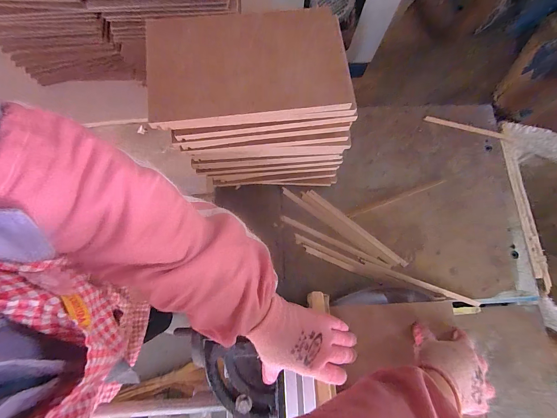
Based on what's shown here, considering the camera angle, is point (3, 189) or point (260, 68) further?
point (260, 68)

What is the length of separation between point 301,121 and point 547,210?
2.397ft

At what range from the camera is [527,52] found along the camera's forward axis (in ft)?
3.965

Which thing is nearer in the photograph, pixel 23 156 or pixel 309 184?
pixel 23 156

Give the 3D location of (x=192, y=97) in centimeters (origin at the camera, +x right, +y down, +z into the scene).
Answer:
(-8.4, -10.9, 25.9)

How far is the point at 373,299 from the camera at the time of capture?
1.344 feet

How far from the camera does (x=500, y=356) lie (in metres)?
0.408

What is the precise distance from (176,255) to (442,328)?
0.405 m

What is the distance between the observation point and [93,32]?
1.625ft

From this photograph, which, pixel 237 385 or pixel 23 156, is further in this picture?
pixel 237 385

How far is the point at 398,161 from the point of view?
47.3 centimetres

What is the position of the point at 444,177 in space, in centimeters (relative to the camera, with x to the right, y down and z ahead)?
(29.3, -5.5, 46.9)

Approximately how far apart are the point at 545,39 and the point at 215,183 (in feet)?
5.260

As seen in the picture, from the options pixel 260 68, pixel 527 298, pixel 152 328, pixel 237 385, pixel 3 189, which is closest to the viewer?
pixel 3 189

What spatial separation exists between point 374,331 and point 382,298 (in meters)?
0.052

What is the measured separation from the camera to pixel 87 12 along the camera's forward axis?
1.490 ft

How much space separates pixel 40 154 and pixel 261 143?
0.655 feet

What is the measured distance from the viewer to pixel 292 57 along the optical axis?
0.269 metres

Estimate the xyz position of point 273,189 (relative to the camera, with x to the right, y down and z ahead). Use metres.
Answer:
(-0.008, -0.033, 0.457)

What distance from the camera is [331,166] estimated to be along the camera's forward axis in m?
0.411

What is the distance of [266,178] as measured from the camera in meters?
0.431

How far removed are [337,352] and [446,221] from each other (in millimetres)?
283

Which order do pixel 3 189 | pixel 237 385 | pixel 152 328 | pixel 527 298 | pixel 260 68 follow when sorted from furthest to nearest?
pixel 152 328 > pixel 527 298 > pixel 237 385 > pixel 260 68 > pixel 3 189
